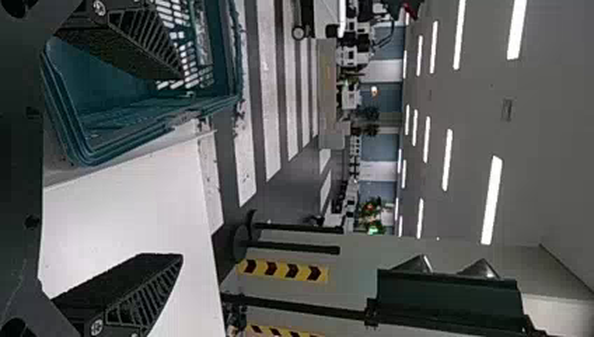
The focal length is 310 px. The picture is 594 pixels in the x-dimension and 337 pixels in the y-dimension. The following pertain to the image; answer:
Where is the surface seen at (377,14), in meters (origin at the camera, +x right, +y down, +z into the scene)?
(2.656, -5.032, 9.987)

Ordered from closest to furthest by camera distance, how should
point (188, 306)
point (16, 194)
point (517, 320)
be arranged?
point (16, 194), point (188, 306), point (517, 320)

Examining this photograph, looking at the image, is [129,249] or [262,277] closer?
[129,249]

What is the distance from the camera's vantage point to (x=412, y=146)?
1057.7cm

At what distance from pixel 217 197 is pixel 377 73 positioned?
12197mm

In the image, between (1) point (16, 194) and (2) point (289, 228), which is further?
(2) point (289, 228)

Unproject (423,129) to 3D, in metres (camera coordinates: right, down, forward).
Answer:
(3.662, -1.075, 8.770)

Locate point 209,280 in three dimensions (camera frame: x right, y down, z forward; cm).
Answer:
(-20.1, 26.0, 69.6)

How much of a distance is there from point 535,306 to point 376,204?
8.759m

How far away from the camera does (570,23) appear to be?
2501mm

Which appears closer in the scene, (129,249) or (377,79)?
(129,249)

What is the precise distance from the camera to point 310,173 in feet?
19.329

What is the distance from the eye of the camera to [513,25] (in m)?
3.441

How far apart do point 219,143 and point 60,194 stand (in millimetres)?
1975

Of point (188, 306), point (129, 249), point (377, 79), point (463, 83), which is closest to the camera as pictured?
point (129, 249)

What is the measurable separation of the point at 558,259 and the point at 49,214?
3.396 metres

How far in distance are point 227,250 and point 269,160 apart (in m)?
1.259

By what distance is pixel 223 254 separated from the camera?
7.892ft

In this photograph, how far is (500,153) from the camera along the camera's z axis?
3700 millimetres

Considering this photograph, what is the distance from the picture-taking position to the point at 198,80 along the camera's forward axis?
46.0cm

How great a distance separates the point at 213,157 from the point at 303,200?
10.652 feet

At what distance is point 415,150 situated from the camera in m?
10.043

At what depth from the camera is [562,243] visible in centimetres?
249.5
